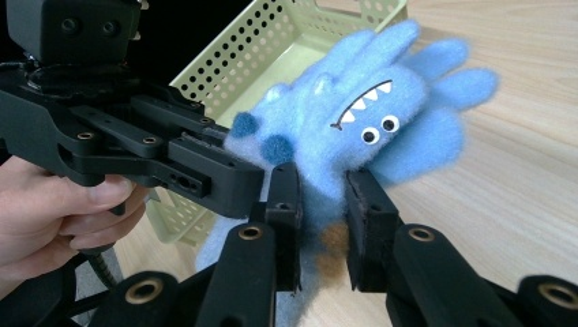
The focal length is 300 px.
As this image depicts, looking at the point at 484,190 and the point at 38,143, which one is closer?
the point at 38,143

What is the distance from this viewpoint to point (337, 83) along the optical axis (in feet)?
0.31

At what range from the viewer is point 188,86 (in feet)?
1.26

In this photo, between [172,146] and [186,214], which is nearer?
[172,146]

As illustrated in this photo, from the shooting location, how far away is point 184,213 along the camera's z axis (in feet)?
0.94

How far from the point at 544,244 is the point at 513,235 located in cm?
1.6

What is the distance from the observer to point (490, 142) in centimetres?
23.9

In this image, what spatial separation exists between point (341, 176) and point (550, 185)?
20.5 centimetres

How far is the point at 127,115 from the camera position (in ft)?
0.52

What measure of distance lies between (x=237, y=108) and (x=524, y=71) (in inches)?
12.70

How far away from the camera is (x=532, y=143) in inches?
8.80

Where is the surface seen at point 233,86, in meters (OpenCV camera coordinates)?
(-0.077, -0.109, 0.418)

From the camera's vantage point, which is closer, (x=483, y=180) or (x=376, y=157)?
(x=376, y=157)

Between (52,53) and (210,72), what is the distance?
261 millimetres

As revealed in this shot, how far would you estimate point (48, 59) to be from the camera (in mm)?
138

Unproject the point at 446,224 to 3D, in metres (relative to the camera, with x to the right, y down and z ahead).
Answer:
(0.120, 0.046, 0.224)

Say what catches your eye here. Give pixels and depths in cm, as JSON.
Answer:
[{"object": "plush", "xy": [355, 123], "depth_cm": 8.6}]

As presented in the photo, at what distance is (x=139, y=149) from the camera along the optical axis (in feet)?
0.37
